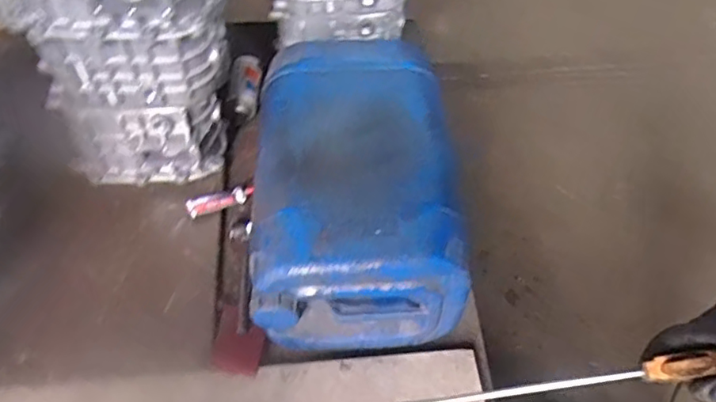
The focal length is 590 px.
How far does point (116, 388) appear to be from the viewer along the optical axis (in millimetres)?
813

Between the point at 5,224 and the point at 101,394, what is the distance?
0.328 meters

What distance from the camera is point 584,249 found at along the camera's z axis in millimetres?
1494

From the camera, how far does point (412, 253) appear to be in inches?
28.29

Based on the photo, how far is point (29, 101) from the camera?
1524 mm

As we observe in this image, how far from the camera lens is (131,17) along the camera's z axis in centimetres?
78.8

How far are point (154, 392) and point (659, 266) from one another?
1.217m

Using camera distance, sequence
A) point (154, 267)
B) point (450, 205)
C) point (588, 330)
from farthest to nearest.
point (588, 330), point (154, 267), point (450, 205)

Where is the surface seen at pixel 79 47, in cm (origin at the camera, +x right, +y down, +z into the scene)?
(-39.3, -21.6, 83.7)

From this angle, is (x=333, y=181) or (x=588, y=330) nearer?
(x=333, y=181)

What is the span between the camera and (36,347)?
33.84 inches

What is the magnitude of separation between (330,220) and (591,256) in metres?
0.975

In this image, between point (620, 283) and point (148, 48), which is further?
point (620, 283)

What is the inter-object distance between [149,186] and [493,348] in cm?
86.8

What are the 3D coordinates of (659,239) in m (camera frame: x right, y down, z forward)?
(0.750, 0.096, 1.477)

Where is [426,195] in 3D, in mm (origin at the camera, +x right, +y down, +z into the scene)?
(89, -7, 773)

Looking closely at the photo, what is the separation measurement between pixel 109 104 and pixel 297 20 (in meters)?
0.392

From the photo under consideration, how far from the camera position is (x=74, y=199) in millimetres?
978

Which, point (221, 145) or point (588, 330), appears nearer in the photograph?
point (221, 145)

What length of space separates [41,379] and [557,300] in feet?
3.706

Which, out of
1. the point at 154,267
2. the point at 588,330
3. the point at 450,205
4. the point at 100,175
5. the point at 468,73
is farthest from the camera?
the point at 468,73

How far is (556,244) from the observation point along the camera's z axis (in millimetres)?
1496

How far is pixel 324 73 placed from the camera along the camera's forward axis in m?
0.908
